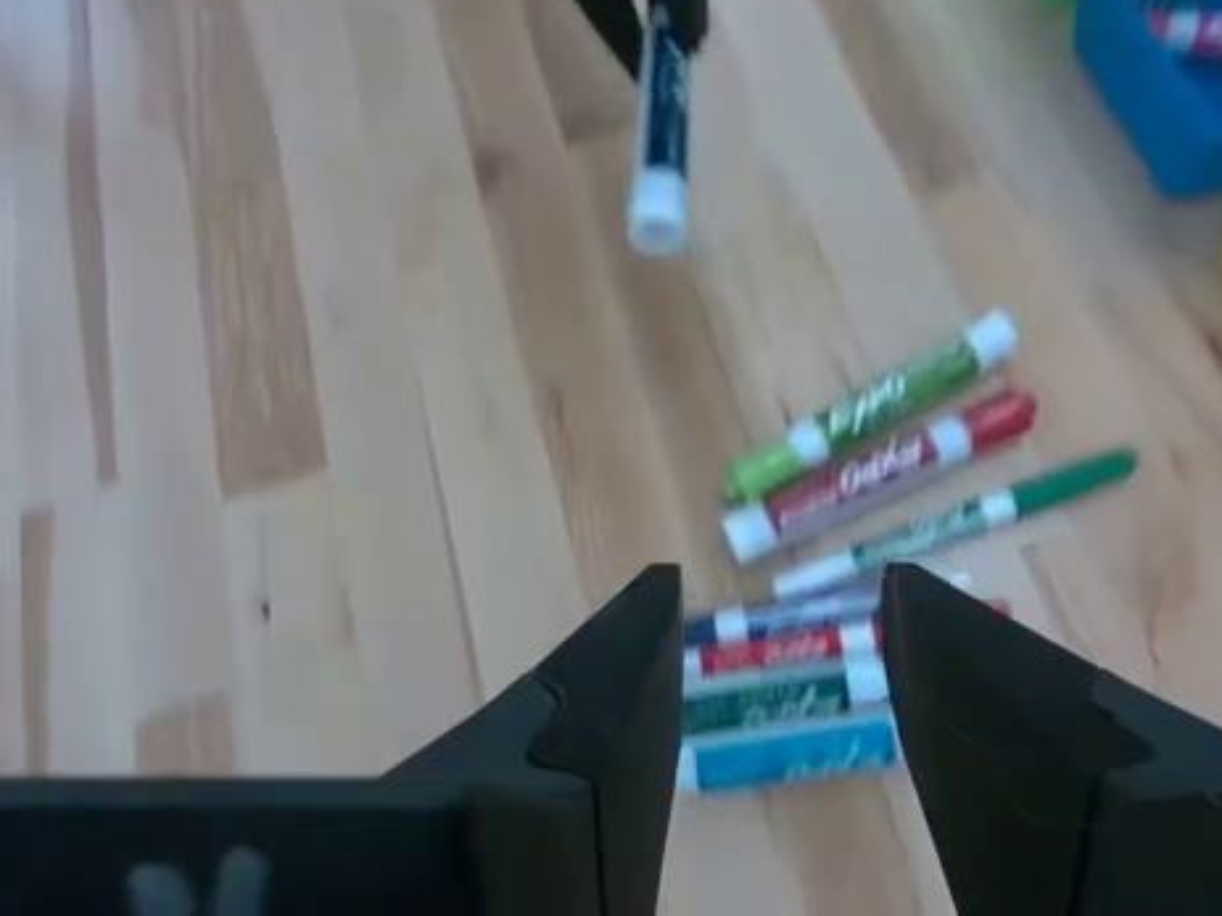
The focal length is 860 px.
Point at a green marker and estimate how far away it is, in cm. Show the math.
Pixel: (927, 378)
Edge pixels: (730, 492), (1016, 327)
Apparent span = √((1016 - 730)² + (492 - 327)²) = 330 px
True span ≈ 12.2 cm
Depth = focal length × true span / apparent span = 860 × 12.2 / 330 = 31.8 cm
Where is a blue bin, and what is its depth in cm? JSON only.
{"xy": [1191, 106], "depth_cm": 29.6}
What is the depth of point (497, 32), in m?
0.415
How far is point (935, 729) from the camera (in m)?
0.086
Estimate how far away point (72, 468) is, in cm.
36.0
